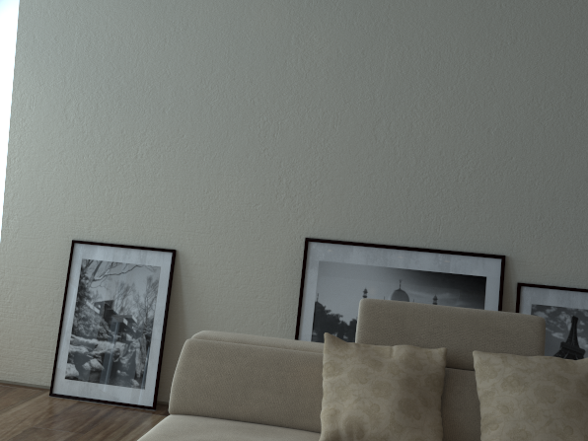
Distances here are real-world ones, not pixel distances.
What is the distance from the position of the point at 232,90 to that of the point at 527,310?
7.24ft

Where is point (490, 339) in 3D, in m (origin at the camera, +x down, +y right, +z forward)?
(0.51, 0.83, 3.79)

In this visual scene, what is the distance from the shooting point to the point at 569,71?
5.19 metres

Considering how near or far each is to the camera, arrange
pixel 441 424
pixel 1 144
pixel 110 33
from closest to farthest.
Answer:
pixel 441 424
pixel 110 33
pixel 1 144

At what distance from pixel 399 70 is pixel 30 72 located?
2.39 meters

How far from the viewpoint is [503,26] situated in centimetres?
524

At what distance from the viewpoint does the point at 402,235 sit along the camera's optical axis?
5327 mm

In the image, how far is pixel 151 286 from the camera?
216 inches

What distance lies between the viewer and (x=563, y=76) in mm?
5194

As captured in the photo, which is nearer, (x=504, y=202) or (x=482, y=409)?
(x=482, y=409)

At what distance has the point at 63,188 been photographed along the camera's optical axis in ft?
18.4

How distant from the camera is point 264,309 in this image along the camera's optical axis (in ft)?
17.9

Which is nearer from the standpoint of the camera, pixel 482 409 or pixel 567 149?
pixel 482 409

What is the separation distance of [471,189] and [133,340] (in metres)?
2.26

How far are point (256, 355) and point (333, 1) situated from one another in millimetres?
2494

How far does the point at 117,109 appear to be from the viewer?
5.56 metres

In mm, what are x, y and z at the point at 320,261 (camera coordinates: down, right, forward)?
(252, 156, 5351)

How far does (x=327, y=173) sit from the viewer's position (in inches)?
212

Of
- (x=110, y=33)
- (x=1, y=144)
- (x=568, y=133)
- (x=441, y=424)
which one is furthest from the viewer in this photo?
(x=1, y=144)

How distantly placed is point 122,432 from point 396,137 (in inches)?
92.4

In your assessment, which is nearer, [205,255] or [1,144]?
[205,255]

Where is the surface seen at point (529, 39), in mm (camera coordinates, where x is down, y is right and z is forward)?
(-1058, 1372, 5220)

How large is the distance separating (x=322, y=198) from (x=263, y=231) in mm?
414
